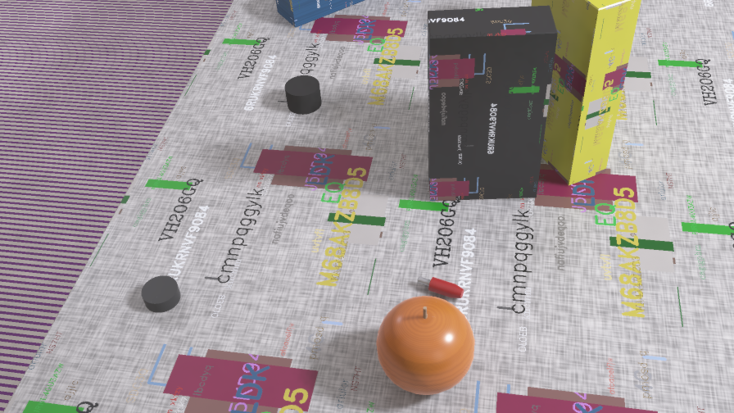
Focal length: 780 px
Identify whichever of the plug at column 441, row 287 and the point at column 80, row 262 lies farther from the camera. the point at column 80, row 262
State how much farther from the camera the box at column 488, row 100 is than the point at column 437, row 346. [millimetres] 97 mm
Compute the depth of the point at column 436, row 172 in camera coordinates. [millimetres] 658 mm
